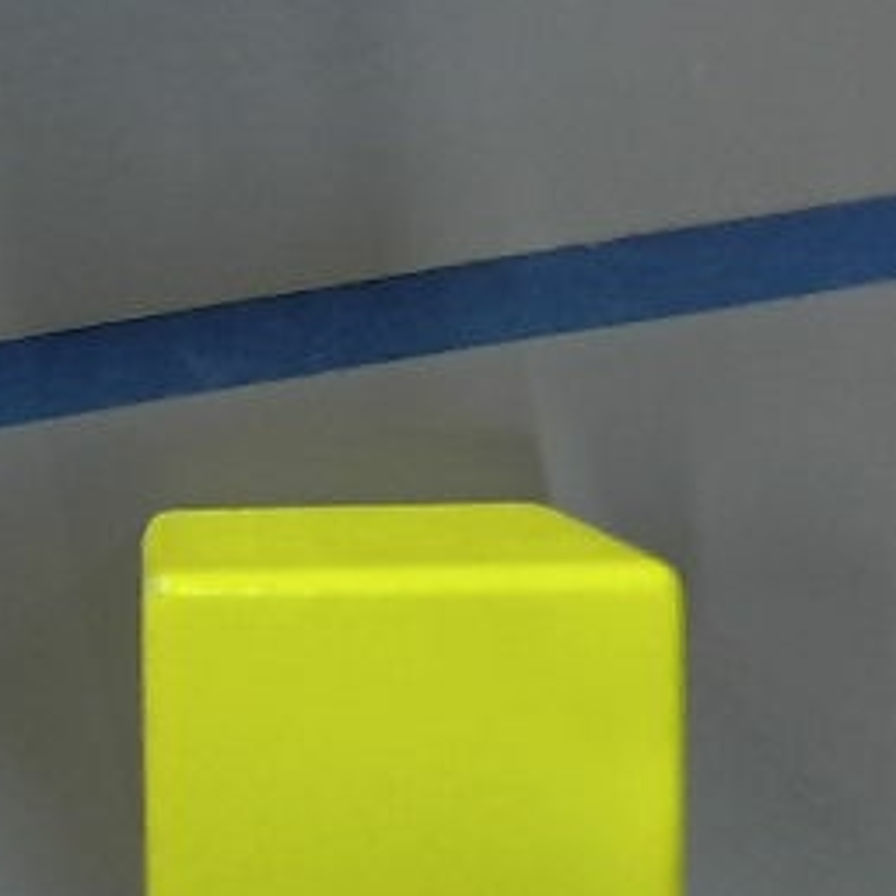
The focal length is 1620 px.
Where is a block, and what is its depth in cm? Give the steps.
Pixel: (414, 803)
Edge pixels: (145, 812), (684, 812)
Size in pixels = 684 - 145 = 539 px
Physical size ≈ 4.8 cm
Depth = focal length * physical size / size in pixels = 1620 * 4.8 / 539 = 14.4 cm
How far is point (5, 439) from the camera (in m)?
0.185
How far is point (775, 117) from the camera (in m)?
0.190
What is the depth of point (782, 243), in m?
0.191
